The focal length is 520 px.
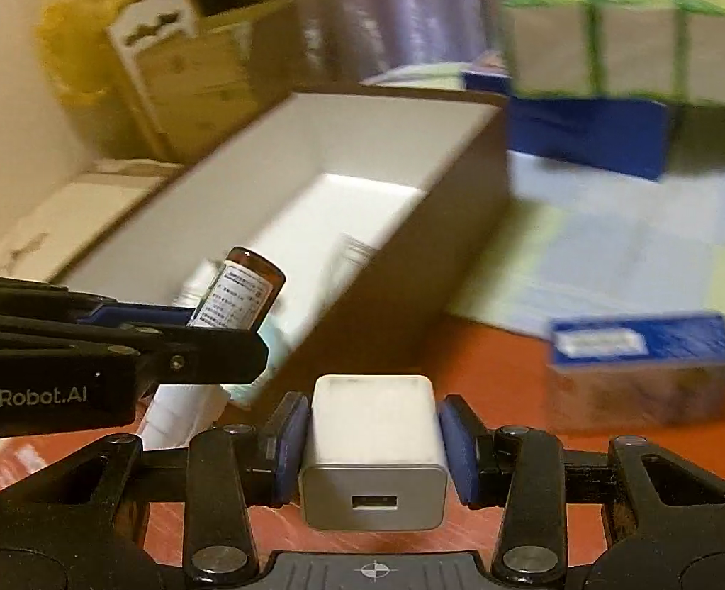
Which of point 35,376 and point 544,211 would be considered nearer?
point 35,376

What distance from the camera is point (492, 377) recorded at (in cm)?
36.5

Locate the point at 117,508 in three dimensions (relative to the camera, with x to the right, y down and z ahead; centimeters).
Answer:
(-3.6, 3.1, 6.7)

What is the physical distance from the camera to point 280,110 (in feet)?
1.765

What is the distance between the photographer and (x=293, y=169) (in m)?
0.579

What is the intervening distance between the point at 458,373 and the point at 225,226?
0.281 meters

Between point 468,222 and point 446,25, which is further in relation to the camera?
point 446,25

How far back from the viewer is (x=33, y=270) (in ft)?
4.000

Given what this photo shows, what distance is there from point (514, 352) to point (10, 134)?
163.7cm

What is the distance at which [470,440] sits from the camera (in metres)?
0.104

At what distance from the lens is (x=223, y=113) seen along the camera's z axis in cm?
126.5

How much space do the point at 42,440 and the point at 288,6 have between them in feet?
3.801

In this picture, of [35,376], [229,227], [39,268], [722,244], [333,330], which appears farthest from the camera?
[39,268]

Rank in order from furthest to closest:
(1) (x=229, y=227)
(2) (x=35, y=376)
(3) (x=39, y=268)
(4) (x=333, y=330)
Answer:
(3) (x=39, y=268)
(1) (x=229, y=227)
(4) (x=333, y=330)
(2) (x=35, y=376)

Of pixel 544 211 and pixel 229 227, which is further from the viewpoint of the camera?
pixel 229 227

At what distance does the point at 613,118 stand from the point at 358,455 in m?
0.470

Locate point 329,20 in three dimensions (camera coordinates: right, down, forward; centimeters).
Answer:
(-12.6, -99.8, 174.7)

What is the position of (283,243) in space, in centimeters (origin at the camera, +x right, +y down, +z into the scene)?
(-8.1, -5.2, 53.3)

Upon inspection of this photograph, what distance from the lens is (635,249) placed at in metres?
0.415

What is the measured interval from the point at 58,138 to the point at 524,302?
1647mm

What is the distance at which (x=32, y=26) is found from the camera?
1.261 metres

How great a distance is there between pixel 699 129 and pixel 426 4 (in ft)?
4.165

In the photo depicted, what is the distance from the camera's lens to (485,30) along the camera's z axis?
4.835ft
